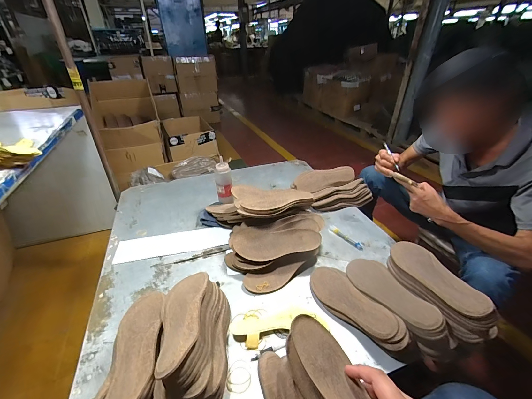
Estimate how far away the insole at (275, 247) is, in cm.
72.1
